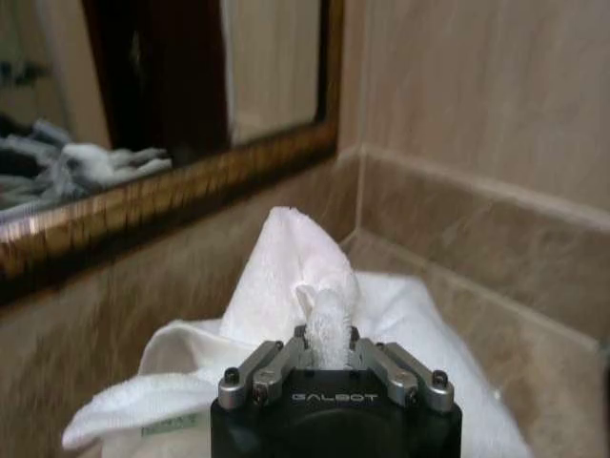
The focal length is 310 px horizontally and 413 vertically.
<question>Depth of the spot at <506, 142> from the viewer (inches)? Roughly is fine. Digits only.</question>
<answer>16</answer>
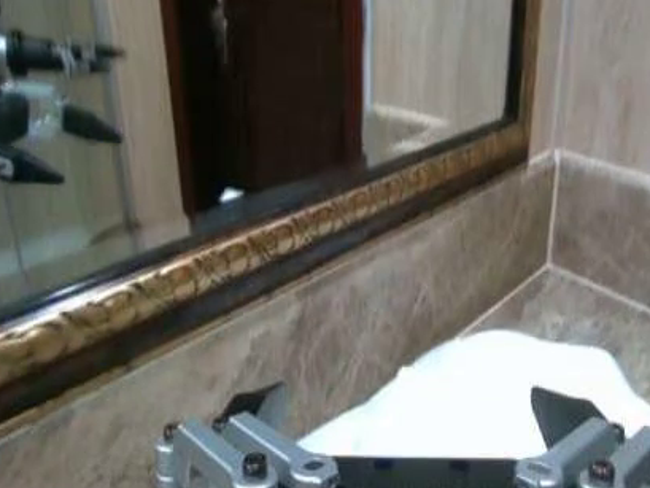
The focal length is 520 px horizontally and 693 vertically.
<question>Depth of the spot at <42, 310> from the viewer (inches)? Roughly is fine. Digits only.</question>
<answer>12</answer>
